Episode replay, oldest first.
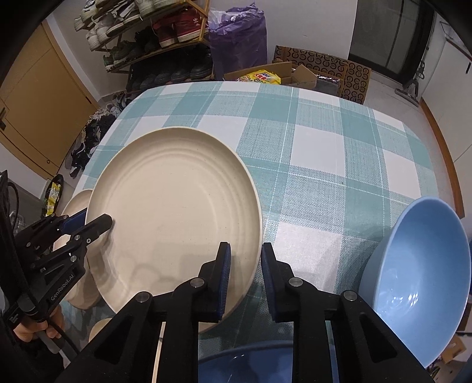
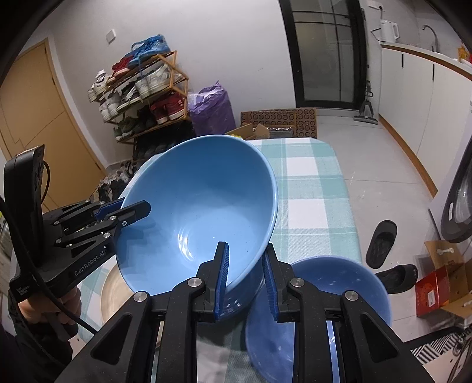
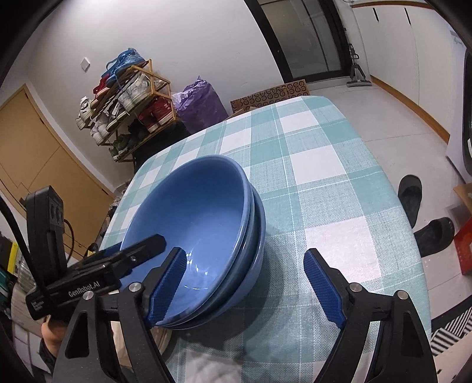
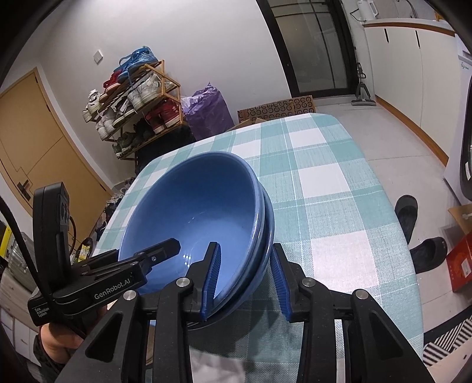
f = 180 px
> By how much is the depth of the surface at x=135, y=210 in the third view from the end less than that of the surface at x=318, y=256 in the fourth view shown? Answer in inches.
1.6 in
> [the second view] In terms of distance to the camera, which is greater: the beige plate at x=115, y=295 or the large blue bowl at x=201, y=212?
the beige plate
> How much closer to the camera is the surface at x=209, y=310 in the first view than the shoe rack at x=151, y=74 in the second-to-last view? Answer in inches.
26.3 in
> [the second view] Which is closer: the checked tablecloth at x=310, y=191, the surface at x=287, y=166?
the checked tablecloth at x=310, y=191
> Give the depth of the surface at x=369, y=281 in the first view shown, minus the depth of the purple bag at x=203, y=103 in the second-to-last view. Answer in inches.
-27.9 in
